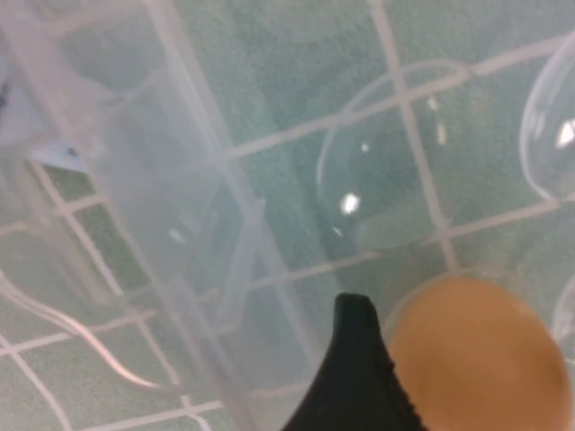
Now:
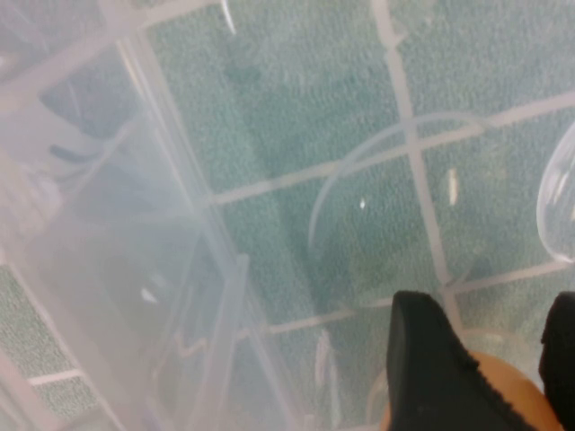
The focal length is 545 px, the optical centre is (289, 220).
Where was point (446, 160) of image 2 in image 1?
[432, 109]
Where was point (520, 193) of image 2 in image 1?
[502, 138]
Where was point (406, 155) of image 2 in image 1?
[397, 106]
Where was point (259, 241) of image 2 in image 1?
[271, 192]
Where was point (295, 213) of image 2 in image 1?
[301, 164]
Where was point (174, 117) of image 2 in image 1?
[194, 79]
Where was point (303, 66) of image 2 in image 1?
[302, 28]
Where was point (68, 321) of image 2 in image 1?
[108, 272]
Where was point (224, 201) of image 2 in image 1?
[239, 155]
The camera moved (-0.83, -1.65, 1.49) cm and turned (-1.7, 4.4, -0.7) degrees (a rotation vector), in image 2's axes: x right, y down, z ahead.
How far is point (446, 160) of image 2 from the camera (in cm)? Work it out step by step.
In image 1: (432, 109)
Lens distortion: small
With the camera's turn undone = (432, 109) rotated by (1.7, -4.4, 0.7) degrees = (390, 96)
Disparity in y = 96 - 160 = -64 px
Pixels from centre = 96 - 220 = -124 px
Depth = (focal length × move down - pixels from centre × move ahead) / disparity = (545 × (-1.65) - (-124) × 1.49) / (-64) = (-899.25 - (-184.76)) / (-64) = -714.49 / (-64) = 11.2 cm
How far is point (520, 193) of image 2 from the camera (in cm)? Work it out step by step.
In image 1: (502, 138)
Lens distortion: small
With the camera's turn undone = (502, 138) rotated by (1.7, -4.4, 0.7) degrees = (457, 126)
Disparity in y = 126 - 193 = -67 px
Pixels from centre = 126 - 220 = -94 px
Depth = (focal length × move down - pixels from centre × move ahead) / disparity = (545 × (-1.65) - (-94) × 1.49) / (-67) = (-899.25 - (-140.06)) / (-67) = -759.19 / (-67) = 11.3 cm
